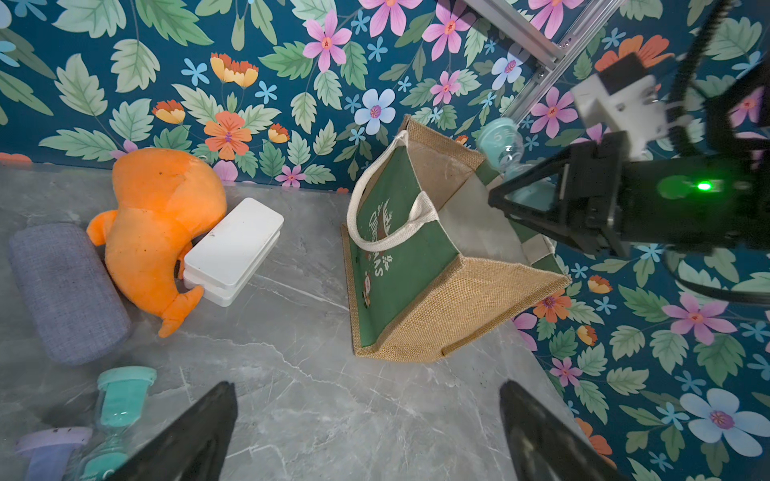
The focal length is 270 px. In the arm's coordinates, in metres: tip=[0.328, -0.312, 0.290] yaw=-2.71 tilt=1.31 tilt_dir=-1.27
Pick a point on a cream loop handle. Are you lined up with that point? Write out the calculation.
Cream loop handle: pixel (396, 233)
Going straight down, the gripper lands: below the picture
Error right in the picture ≈ 0.070 m
Error up in the picture ≈ 0.193 m
Picture right, in the arm's axes = (cos(yaw), sin(yaw)) = (cos(-2.71), sin(-2.71)) = (-0.908, -0.418)
Picture up, in the arm's axes = (-sin(yaw), cos(yaw)) = (0.418, -0.908)
Move = error right × picture right + error up × picture up = 0.070 × (-0.908, -0.418) + 0.193 × (0.418, -0.908) = (0.017, -0.205) m
New position = tip + move = (0.328, -0.312) + (0.017, -0.205) = (0.345, -0.517) m
Distance to move = √(0.017² + (-0.205)²) = 0.206 m
Lined up (within 0.02 m)? 0.206 ≥ 0.02, so no
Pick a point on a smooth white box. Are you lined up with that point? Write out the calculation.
Smooth white box: pixel (233, 249)
Going straight down, the gripper lands: below the picture
Error right in the picture ≈ -0.095 m
Error up in the picture ≈ 0.212 m
Picture right, in the arm's axes = (cos(yaw), sin(yaw)) = (cos(-2.71), sin(-2.71)) = (-0.908, -0.418)
Picture up, in the arm's axes = (-sin(yaw), cos(yaw)) = (0.418, -0.908)
Move = error right × picture right + error up × picture up = -0.095 × (-0.908, -0.418) + 0.212 × (0.418, -0.908) = (0.175, -0.153) m
New position = tip + move = (0.328, -0.312) + (0.175, -0.153) = (0.503, -0.465) m
Distance to move = √(0.175² + (-0.153)²) = 0.232 m
Lined up (within 0.02 m)? 0.232 ≥ 0.02, so no
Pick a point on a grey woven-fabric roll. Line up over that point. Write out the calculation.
Grey woven-fabric roll: pixel (67, 292)
Going straight down, the gripper lands: below the picture
Error right in the picture ≈ -0.215 m
Error up in the picture ≈ 0.123 m
Picture right, in the arm's axes = (cos(yaw), sin(yaw)) = (cos(-2.71), sin(-2.71)) = (-0.908, -0.418)
Picture up, in the arm's axes = (-sin(yaw), cos(yaw)) = (0.418, -0.908)
Move = error right × picture right + error up × picture up = -0.215 × (-0.908, -0.418) + 0.123 × (0.418, -0.908) = (0.247, -0.022) m
New position = tip + move = (0.328, -0.312) + (0.247, -0.022) = (0.575, -0.334) m
Distance to move = √(0.247² + (-0.022)²) = 0.248 m
Already lined up (within 0.02 m)? 0.248 ≥ 0.02, so no
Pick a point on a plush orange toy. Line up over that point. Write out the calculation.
Plush orange toy: pixel (158, 233)
Going straight down, the gripper lands: below the picture
Error right in the picture ≈ -0.172 m
Error up in the picture ≈ 0.197 m
Picture right, in the arm's axes = (cos(yaw), sin(yaw)) = (cos(-2.71), sin(-2.71)) = (-0.908, -0.418)
Picture up, in the arm's axes = (-sin(yaw), cos(yaw)) = (0.418, -0.908)
Move = error right × picture right + error up × picture up = -0.172 × (-0.908, -0.418) + 0.197 × (0.418, -0.908) = (0.239, -0.107) m
New position = tip + move = (0.328, -0.312) + (0.239, -0.107) = (0.567, -0.419) m
Distance to move = √(0.239² + (-0.107)²) = 0.262 m
Already lined up (within 0.02 m)? 0.262 ≥ 0.02, so no
